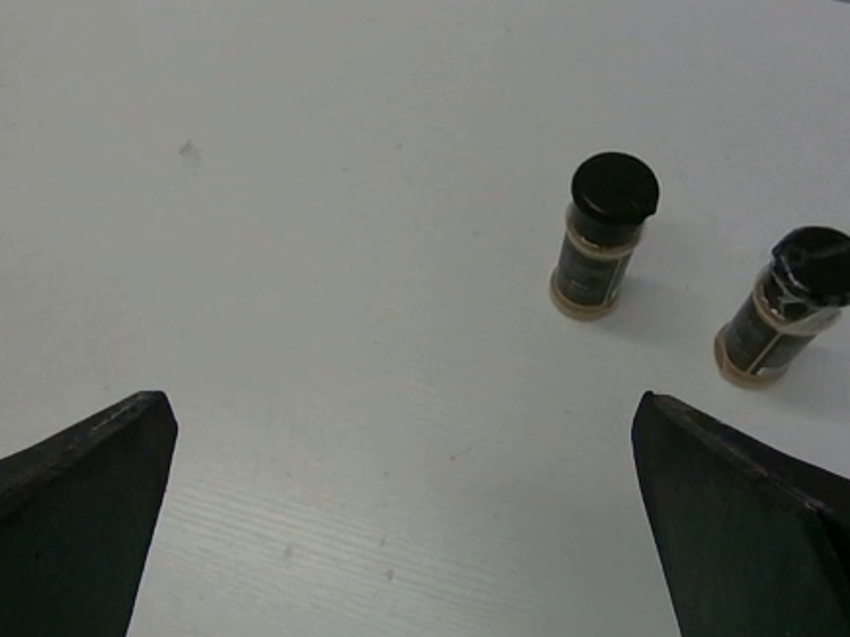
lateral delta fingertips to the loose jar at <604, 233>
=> 9.6 cm to the right, roughly.
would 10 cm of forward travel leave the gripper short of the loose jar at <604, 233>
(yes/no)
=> yes
